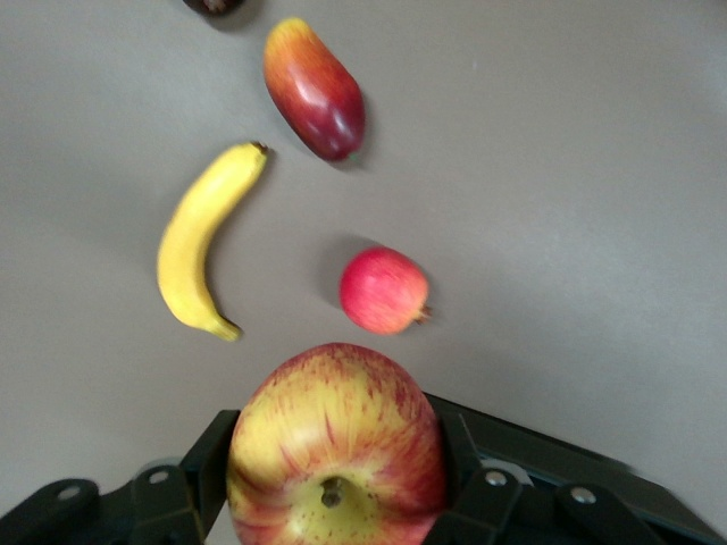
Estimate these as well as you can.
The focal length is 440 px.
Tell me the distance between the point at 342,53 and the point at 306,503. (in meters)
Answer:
Approximately 0.382 meters
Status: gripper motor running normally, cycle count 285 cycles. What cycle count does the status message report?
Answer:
The status message reports a count of 285 cycles.
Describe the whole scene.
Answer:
Several pieces of fruit or fruit models are spread out on a plain grey surface, including a curved yellow one and some reddish ones. A black gripper reaches in from the bottom edge, with a large piece of fruit between its jaws. A dark object is partly cut off at the top edge.
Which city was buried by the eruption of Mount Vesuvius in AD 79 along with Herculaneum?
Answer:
Pompeii was buried by the eruption along with Herculaneum.
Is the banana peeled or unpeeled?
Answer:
Unpeeled
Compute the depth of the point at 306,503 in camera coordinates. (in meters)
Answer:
Approximately 0.124 meters
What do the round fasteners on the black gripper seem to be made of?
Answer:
Silvery metal
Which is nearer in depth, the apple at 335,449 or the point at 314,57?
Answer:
The apple at 335,449
